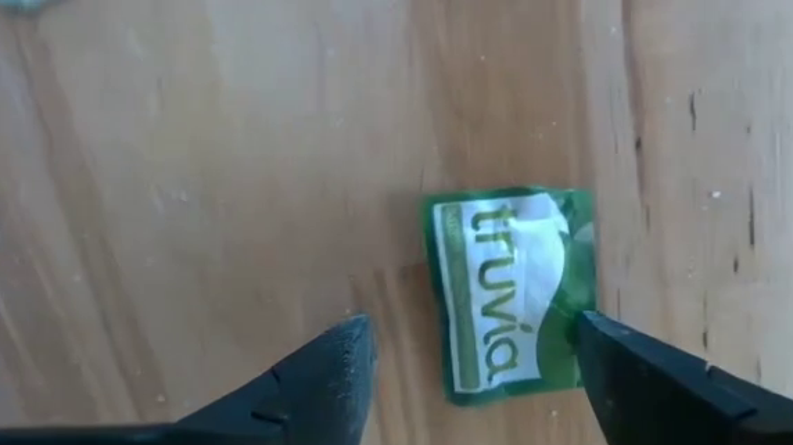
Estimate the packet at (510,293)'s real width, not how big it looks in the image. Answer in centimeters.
About 3.5 cm across.
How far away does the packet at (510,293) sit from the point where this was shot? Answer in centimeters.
I'd say 10.0 cm.
